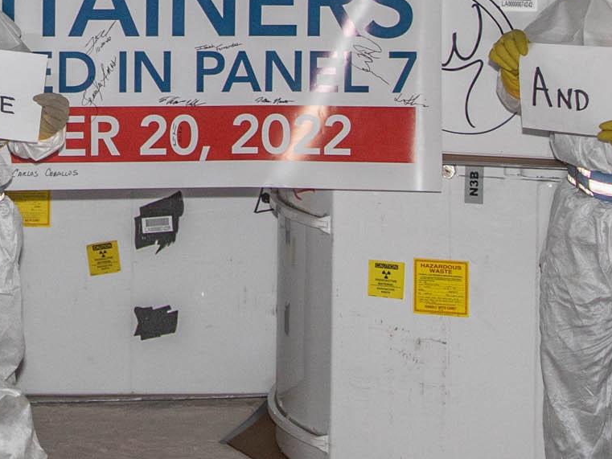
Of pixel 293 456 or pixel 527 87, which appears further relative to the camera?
pixel 293 456

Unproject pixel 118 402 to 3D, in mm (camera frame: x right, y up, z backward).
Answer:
(-677, -623, -6027)

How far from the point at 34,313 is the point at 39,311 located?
0.9 inches

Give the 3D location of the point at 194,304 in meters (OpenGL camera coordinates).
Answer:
(-0.40, -0.27, -5.98)

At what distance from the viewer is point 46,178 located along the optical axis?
4.83 metres

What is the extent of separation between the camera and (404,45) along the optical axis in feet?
15.8

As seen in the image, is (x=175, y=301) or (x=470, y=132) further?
(x=175, y=301)

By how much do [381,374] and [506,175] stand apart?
2.27ft

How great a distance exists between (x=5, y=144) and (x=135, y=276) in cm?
158

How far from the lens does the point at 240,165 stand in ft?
16.0

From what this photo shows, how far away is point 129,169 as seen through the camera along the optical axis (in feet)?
15.9

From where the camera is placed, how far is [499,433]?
4.87m

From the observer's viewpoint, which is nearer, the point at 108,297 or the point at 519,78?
the point at 519,78

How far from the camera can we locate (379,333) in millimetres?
4913

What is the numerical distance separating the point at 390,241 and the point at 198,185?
581 mm

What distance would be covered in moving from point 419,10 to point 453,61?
18 centimetres

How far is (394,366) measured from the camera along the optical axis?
4.92 meters

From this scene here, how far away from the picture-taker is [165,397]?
6036 mm

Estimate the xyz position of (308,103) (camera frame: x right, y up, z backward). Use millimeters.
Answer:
(6, 367, -4862)

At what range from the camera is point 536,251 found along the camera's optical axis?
4758 millimetres

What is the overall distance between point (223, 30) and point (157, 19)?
194 mm
